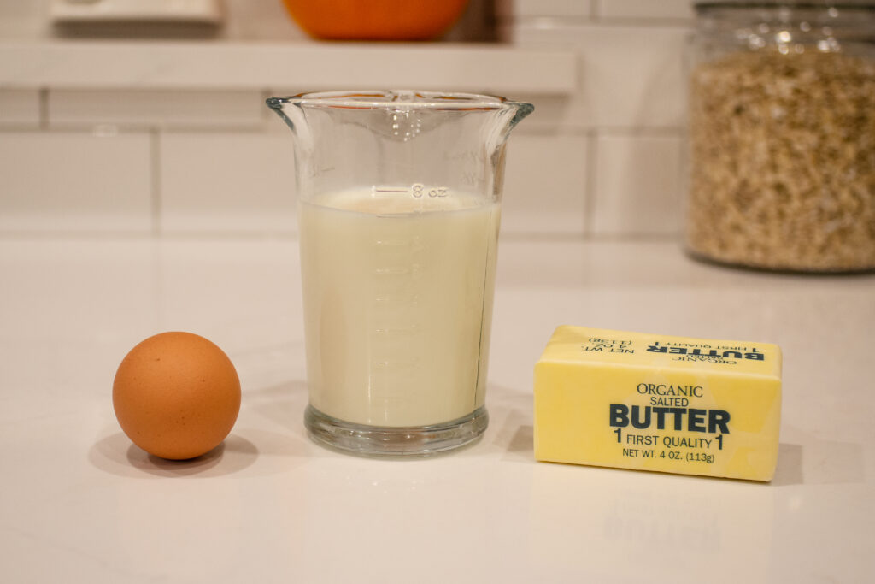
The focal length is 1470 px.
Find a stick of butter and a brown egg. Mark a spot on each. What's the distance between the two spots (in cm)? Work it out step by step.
Stick of butter: pixel (659, 403), depth ≈ 47.9 cm
Brown egg: pixel (176, 395), depth ≈ 47.0 cm
Offset in the image plane ≈ 15.6 cm
Depth offset = 47.9 − 47.0 = 0.9 cm
Distance = √(offset in the image plane² + depth offset²) = √(15.6² + 0.9²) = 15.6 cm
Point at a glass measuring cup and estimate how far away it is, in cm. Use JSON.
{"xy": [399, 262], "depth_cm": 47.9}
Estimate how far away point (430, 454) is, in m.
0.50
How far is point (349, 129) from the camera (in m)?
0.49
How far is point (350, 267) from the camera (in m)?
0.48
